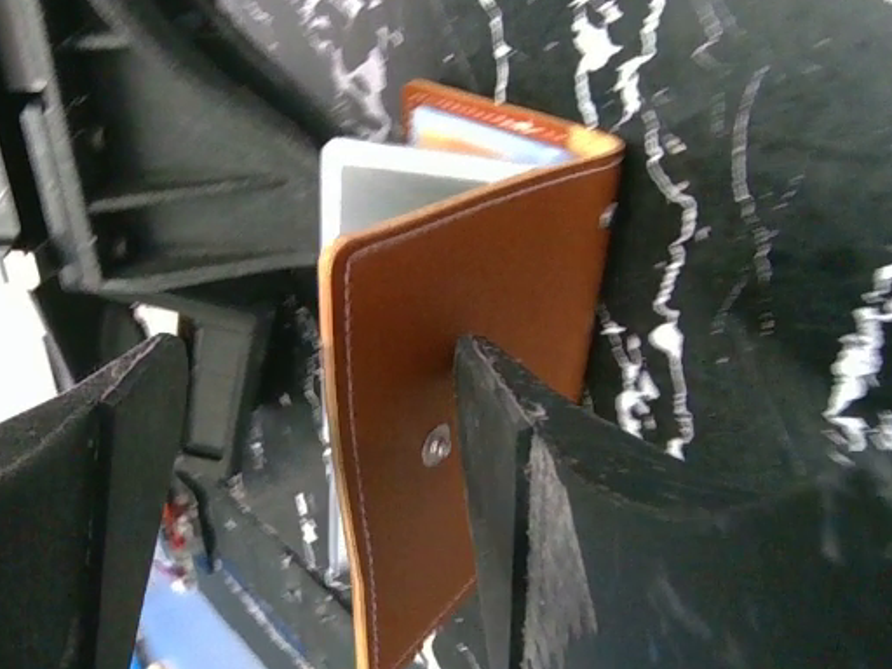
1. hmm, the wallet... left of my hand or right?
Right.
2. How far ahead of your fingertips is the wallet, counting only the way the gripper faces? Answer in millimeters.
9 mm.
